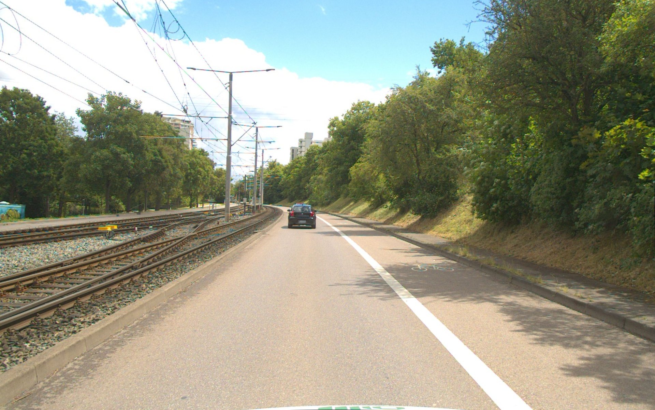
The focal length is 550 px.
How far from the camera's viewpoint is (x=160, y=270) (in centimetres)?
1214

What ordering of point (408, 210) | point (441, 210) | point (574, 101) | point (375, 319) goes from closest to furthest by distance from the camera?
point (375, 319), point (574, 101), point (441, 210), point (408, 210)

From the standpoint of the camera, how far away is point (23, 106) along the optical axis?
183ft

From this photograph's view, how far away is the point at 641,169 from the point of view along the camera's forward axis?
35.4 feet

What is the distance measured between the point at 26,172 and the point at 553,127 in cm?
5396

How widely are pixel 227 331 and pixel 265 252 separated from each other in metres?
10.8

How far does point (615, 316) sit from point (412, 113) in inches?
896

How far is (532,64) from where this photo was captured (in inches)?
499

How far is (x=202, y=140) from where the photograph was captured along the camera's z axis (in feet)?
135

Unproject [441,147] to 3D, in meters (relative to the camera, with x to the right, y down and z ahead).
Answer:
(5.93, -2.80, 30.02)

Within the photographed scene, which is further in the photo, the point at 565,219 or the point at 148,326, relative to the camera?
the point at 565,219

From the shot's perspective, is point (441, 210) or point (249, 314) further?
point (441, 210)

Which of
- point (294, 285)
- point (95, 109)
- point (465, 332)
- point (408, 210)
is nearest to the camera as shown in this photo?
point (465, 332)

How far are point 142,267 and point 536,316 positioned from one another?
28.9ft

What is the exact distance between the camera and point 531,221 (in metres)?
17.3

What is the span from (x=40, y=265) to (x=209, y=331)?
7.66 metres

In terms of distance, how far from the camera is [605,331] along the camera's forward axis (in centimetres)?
690

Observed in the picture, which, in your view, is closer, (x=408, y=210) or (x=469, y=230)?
(x=469, y=230)

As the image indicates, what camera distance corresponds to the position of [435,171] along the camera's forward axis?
32.1 meters

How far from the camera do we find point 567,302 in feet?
28.6

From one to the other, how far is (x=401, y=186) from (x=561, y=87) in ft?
83.2

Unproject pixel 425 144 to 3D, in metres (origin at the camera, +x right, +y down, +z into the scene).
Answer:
(5.36, -3.13, 31.87)

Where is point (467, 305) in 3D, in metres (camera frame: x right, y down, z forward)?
(2.08, 1.53, 8.54)
